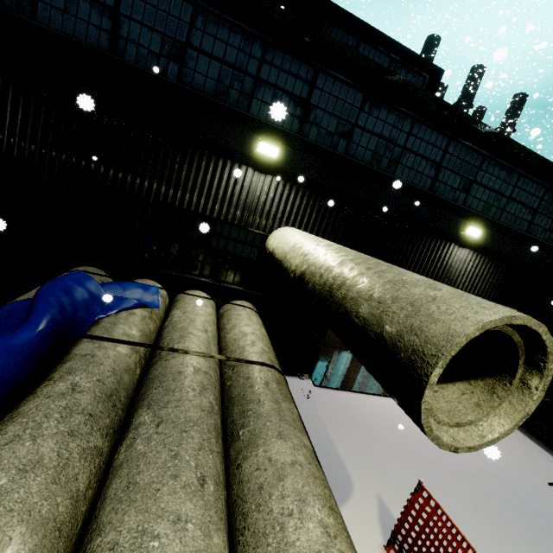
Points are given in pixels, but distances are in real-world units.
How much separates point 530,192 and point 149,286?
1069 cm

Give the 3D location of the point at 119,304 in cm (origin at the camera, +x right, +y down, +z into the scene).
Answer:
(-244, 44, 431)

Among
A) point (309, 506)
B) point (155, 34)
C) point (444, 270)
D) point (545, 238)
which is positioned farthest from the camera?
point (545, 238)

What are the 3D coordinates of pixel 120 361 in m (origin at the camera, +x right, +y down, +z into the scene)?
(-1.89, 1.03, 3.36)

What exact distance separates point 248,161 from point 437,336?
546 cm

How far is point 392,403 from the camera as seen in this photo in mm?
8039

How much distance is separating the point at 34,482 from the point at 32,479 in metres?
0.03

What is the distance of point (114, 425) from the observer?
9.07ft

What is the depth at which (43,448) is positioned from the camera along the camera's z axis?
2.06 meters

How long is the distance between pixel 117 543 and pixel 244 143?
622 cm

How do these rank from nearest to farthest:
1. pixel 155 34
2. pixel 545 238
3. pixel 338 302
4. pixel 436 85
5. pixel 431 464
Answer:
pixel 338 302 → pixel 155 34 → pixel 431 464 → pixel 545 238 → pixel 436 85

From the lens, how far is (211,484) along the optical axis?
7.47 ft

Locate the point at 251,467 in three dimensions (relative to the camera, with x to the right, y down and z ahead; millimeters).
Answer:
(-242, 1820, 2629)

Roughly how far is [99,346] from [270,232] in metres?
4.25

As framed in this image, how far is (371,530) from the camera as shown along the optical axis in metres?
4.18

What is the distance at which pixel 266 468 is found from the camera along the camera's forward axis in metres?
2.56

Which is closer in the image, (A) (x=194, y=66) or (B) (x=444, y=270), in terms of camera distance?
(A) (x=194, y=66)

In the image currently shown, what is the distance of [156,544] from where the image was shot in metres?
1.72

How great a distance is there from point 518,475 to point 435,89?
38.3 feet

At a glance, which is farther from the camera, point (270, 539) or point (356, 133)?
point (356, 133)

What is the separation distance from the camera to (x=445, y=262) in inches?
315

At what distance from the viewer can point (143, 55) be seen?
17.3 feet

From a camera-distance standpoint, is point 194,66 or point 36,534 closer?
point 36,534
